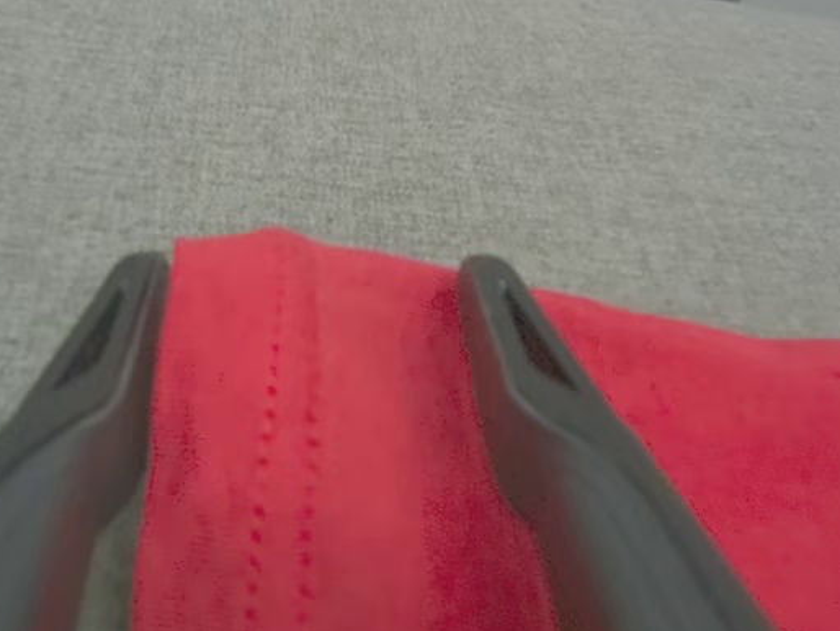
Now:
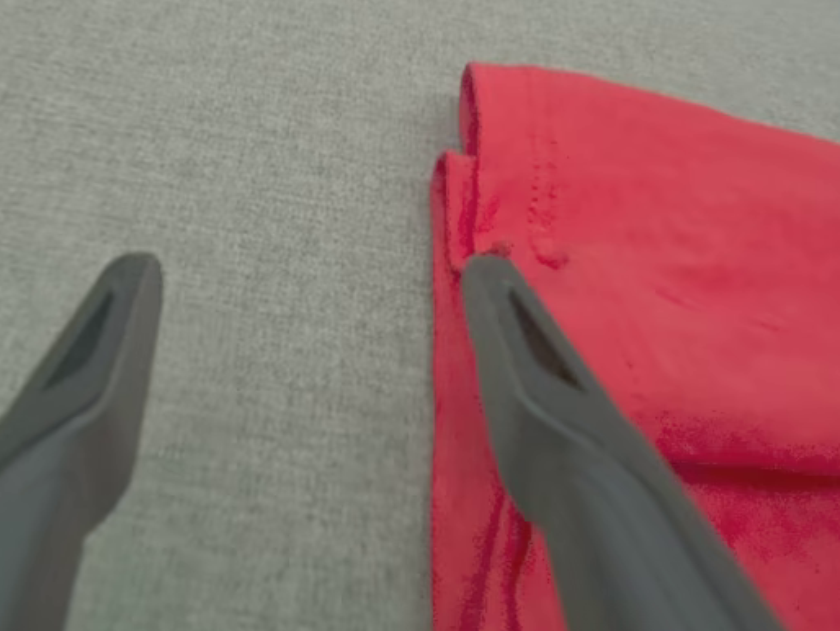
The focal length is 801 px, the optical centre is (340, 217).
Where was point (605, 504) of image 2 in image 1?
on the gripper
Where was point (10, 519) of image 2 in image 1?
on the gripper
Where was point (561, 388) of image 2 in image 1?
on the gripper
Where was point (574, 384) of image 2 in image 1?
on the gripper
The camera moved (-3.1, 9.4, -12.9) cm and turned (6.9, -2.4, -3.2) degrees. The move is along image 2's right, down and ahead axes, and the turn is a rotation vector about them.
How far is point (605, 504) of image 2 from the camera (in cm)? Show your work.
Same point in image 1: it moves with the camera, so can't triangulate
Depth ≈ 7.0 cm
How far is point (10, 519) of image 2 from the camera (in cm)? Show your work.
Same point in image 1: it moves with the camera, so can't triangulate
Depth ≈ 7.2 cm
